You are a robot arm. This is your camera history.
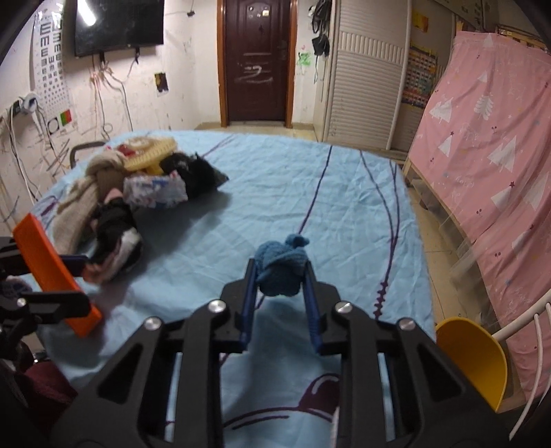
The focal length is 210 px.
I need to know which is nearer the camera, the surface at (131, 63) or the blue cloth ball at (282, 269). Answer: The blue cloth ball at (282, 269)
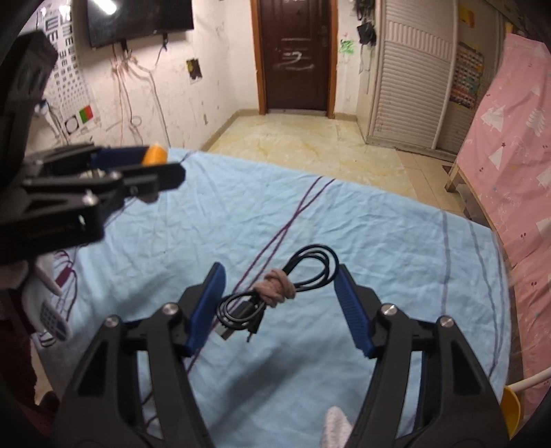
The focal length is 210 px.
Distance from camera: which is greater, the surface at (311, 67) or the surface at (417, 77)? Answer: The surface at (311, 67)
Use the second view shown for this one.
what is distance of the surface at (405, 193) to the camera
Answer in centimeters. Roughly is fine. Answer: About 135 centimeters
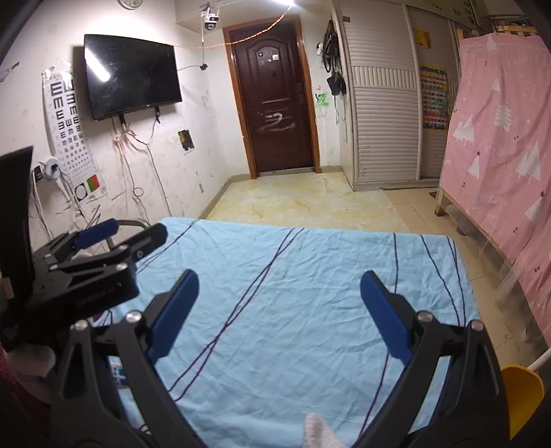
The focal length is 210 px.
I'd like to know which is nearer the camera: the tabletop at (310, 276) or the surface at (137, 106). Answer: The tabletop at (310, 276)
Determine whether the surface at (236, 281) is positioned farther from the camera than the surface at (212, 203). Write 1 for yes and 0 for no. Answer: 0
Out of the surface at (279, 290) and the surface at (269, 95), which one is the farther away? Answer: The surface at (269, 95)
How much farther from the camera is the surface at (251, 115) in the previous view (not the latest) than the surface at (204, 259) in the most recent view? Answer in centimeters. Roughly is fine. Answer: 210 centimeters
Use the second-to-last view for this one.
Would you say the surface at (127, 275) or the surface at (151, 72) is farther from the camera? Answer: The surface at (151, 72)
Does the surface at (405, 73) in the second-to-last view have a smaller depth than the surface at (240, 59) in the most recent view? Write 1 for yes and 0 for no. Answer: 1
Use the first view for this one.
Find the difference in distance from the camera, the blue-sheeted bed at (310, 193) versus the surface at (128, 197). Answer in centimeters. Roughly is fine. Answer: About 7 centimeters
